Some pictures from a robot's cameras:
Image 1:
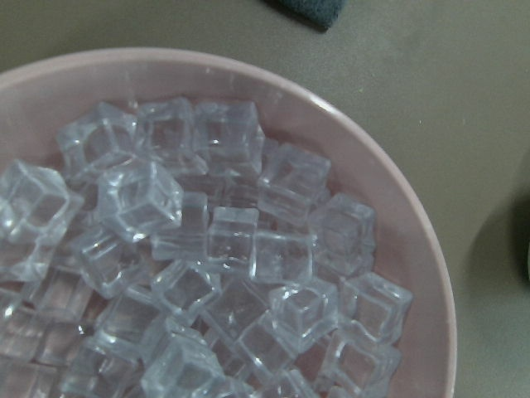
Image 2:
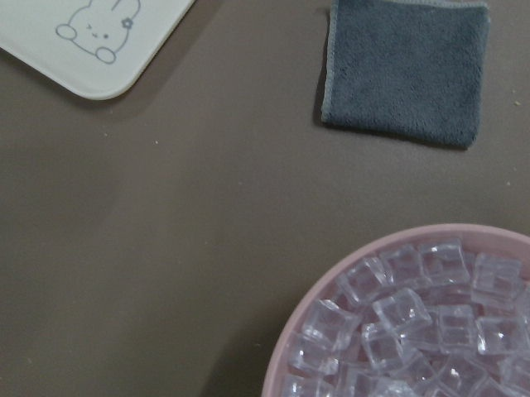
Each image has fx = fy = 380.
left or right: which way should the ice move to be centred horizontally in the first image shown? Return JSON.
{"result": "right"}
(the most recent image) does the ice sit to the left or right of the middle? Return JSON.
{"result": "right"}
